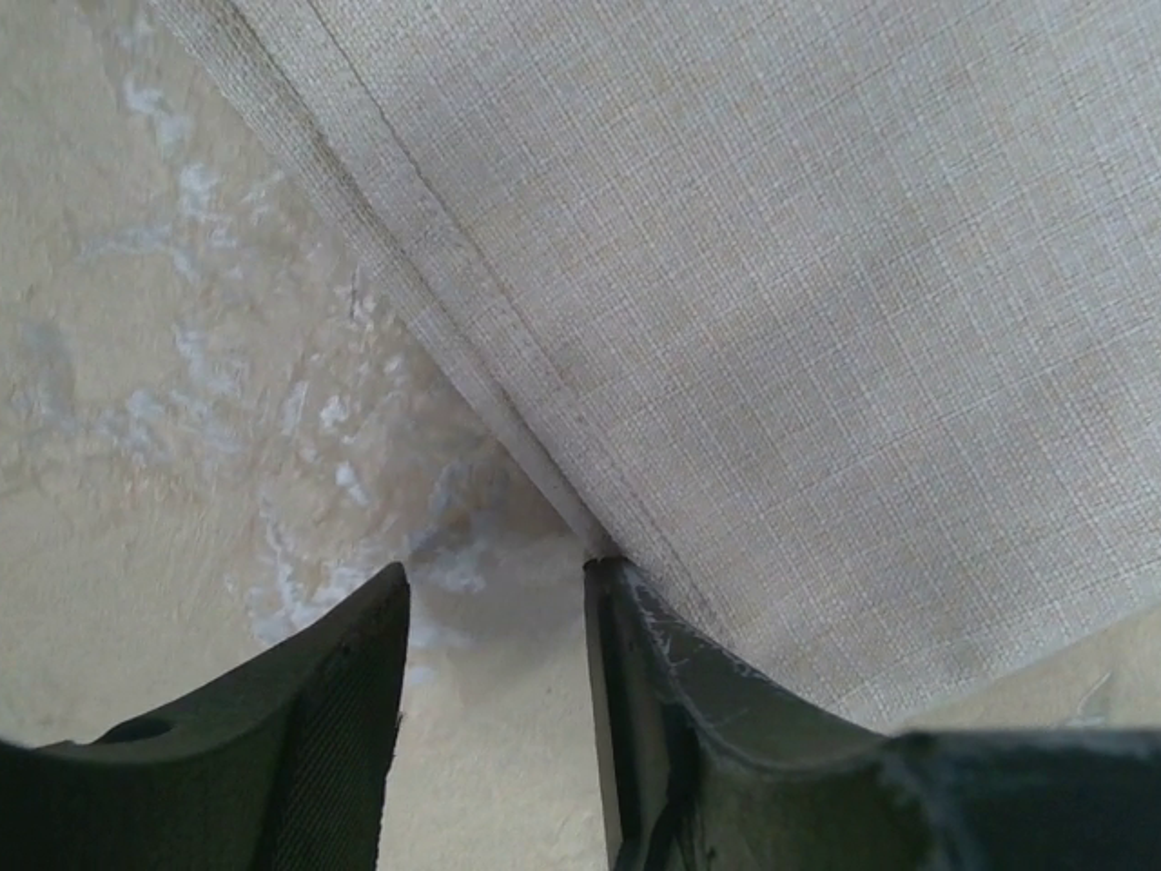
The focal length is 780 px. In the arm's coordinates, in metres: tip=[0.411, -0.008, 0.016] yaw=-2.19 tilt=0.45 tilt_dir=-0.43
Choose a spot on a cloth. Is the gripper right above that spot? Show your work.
Cloth: at (840, 273)
Spot straight below the gripper: (513, 561)
Gap right in the picture ~ 0.055 m
Gap up in the picture ~ 0.057 m
Picture right, in the arm's axes = (cos(yaw), sin(yaw)) = (cos(-2.19), sin(-2.19)) = (-0.580, -0.814)
Picture up, in the arm's axes = (-sin(yaw), cos(yaw)) = (0.814, -0.580)
Move = gap right * picture right + gap up * picture up = 0.055 * (-0.580, -0.814) + 0.057 * (0.814, -0.580) = (0.014, -0.078) m
New position = tip + move = (0.411, -0.008) + (0.014, -0.078) = (0.425, -0.086) m
Length of the move = sqrt(0.014**2 + (-0.078)**2) = 0.079 m
Lined up (within 0.02 m)? 0.079 >= 0.02, so no
